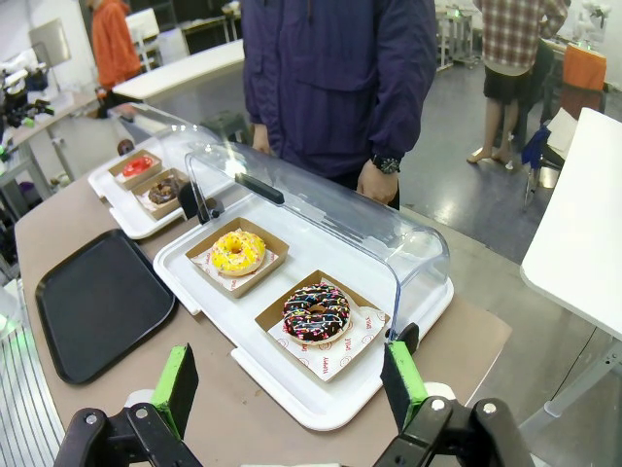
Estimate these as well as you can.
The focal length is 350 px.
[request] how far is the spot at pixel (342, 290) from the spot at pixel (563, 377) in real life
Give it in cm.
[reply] 126
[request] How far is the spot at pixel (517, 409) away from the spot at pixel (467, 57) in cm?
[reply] 478
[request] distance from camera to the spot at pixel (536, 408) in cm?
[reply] 105
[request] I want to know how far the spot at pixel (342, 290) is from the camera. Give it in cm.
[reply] 51
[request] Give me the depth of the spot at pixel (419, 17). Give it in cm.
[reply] 56
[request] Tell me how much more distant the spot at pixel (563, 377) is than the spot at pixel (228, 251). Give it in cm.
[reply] 52
